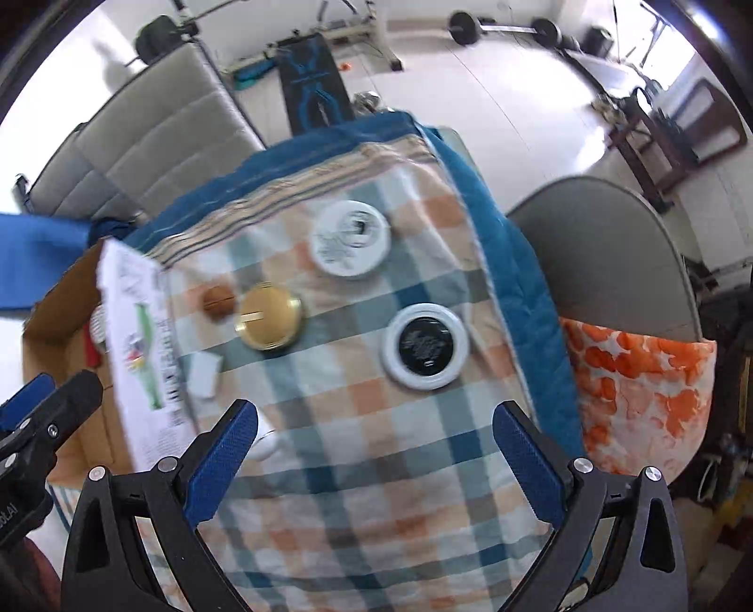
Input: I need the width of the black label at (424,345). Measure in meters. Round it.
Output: 0.05 m.
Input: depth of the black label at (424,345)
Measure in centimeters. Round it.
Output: 24 cm.
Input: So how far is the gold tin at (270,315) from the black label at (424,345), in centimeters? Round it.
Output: 14 cm.
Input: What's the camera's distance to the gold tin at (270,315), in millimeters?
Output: 252 mm.
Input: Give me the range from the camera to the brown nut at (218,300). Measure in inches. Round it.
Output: 10 in.
